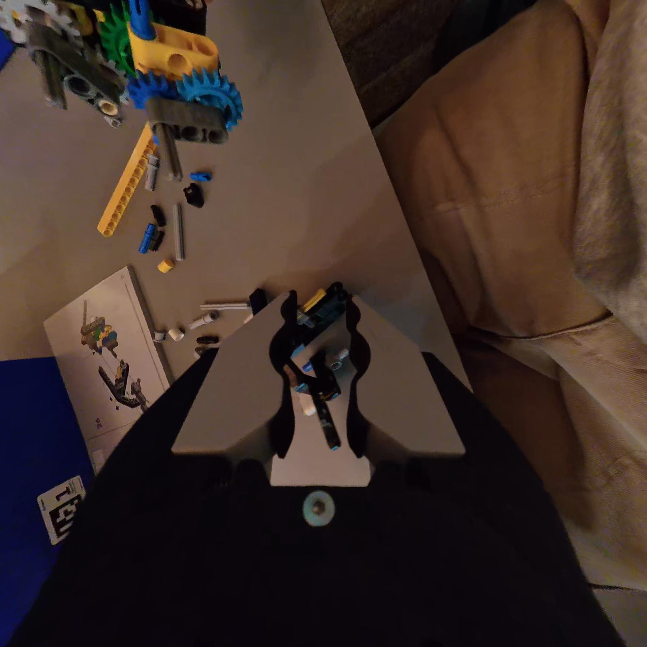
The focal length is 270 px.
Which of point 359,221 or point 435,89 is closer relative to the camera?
point 359,221

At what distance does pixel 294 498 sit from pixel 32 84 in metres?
0.395

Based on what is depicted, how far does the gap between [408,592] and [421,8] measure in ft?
3.812

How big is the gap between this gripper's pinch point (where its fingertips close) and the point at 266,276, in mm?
50

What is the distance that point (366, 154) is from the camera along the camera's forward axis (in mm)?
153

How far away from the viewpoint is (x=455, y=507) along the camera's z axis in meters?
0.051

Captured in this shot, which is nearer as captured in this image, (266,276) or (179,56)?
(179,56)

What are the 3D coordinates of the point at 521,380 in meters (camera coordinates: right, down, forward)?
(0.142, 0.041, 0.194)

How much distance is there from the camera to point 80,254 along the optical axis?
0.238m

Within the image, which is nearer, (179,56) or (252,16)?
(179,56)

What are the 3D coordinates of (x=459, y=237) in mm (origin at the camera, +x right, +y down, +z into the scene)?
(89, -56, 178)

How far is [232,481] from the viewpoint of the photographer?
0.214ft

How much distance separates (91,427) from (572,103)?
1.377 ft

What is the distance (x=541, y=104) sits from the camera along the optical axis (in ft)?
0.508

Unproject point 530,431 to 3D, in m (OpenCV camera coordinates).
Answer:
(0.143, 0.075, 0.188)

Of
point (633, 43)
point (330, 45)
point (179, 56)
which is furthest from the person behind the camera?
point (330, 45)

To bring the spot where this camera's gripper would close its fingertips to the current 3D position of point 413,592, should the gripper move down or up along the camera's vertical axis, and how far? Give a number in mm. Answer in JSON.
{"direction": "down", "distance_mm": 55}

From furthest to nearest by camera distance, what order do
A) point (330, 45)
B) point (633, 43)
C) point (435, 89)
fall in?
point (435, 89), point (330, 45), point (633, 43)

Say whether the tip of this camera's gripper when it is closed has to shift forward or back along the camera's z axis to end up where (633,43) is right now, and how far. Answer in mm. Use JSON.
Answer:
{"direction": "back", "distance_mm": 42}

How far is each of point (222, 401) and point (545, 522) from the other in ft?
0.250

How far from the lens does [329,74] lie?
0.512ft

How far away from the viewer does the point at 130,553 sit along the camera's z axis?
45 mm

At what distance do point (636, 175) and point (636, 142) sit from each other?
0.041ft

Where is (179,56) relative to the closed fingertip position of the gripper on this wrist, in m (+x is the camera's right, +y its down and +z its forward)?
(-0.043, -0.065, -0.071)

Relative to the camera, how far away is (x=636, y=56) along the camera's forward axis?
4.27 inches

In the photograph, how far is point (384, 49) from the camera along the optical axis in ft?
2.549

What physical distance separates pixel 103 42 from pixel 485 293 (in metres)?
0.213
